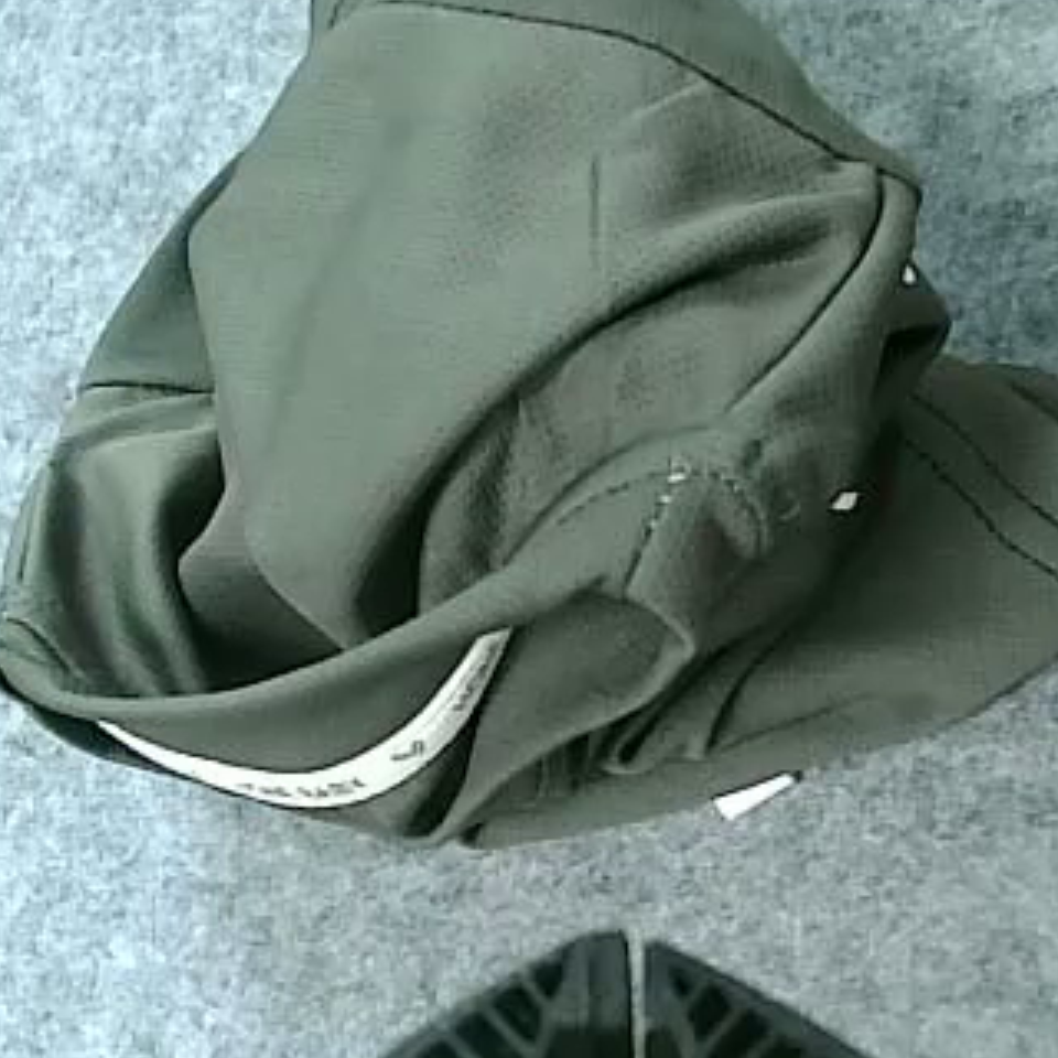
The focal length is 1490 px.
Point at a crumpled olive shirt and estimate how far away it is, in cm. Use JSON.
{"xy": [527, 421], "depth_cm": 18.5}
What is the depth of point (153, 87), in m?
0.323
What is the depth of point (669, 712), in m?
0.230
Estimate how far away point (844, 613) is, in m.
0.225
